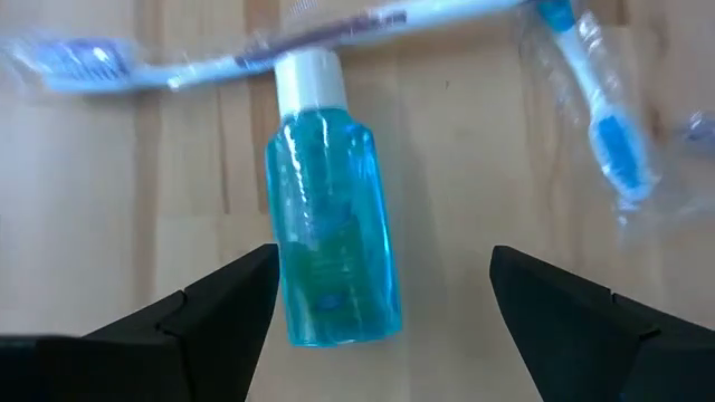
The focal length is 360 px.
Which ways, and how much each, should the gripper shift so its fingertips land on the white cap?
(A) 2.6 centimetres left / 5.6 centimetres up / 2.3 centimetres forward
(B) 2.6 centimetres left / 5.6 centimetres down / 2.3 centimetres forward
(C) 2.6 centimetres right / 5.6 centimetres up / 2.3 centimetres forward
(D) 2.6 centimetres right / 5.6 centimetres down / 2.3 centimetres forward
A

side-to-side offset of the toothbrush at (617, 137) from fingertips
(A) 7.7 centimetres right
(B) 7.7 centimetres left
A

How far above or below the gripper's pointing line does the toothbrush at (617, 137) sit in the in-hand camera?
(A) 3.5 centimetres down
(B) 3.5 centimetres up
B

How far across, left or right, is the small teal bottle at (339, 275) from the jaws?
1.6 centimetres left

